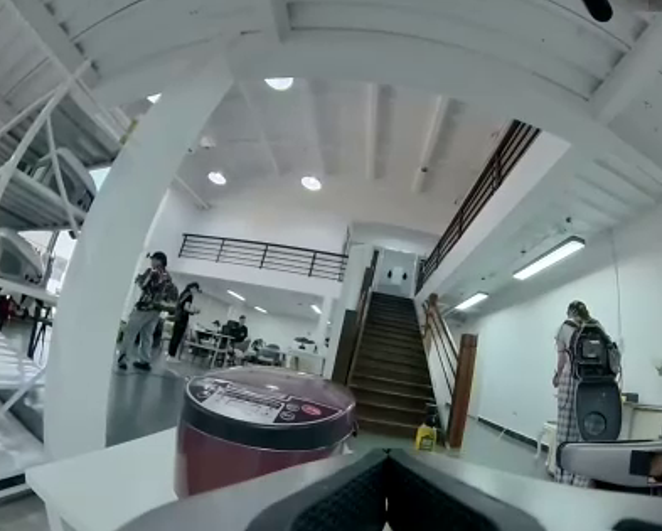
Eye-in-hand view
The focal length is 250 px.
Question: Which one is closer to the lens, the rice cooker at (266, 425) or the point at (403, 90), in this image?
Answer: the rice cooker at (266, 425)

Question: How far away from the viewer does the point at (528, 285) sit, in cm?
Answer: 332.2 cm

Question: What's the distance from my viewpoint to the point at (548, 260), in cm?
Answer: 225.9 cm

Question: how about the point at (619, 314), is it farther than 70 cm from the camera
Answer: yep

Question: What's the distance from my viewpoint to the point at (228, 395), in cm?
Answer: 29.4 cm

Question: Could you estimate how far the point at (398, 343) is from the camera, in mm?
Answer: 4340 mm

